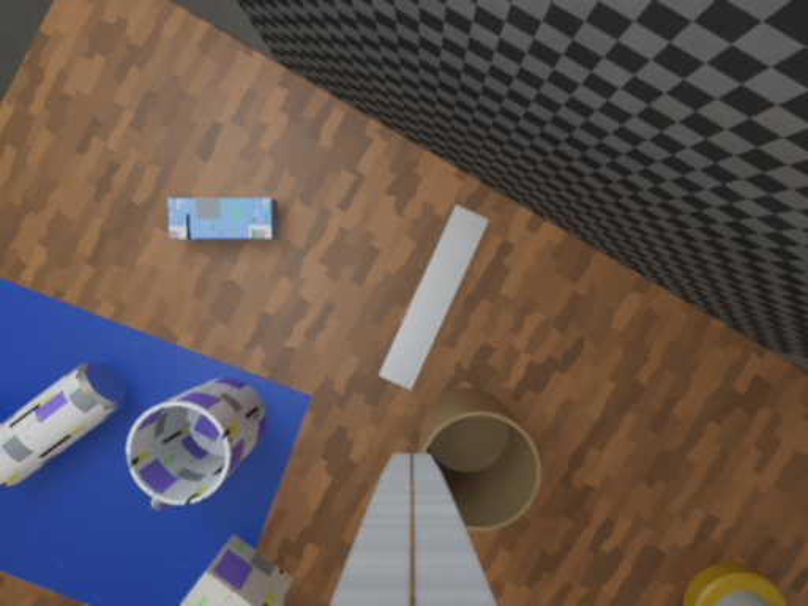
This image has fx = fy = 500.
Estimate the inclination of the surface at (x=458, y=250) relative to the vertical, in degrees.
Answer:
90°
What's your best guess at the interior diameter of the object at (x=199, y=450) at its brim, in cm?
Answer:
7.6 cm
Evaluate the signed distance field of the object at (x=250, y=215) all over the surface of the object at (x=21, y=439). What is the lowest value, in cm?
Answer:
13.6 cm
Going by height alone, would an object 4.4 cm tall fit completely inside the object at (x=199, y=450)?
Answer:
yes
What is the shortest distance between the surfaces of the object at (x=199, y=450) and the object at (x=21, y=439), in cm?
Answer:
5.0 cm
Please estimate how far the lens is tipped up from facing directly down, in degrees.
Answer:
4°
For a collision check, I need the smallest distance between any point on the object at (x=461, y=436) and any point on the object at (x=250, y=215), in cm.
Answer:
21.3 cm
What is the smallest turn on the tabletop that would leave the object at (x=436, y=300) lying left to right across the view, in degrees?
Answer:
66°
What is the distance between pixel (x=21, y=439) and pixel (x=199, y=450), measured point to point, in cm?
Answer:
14.9 cm
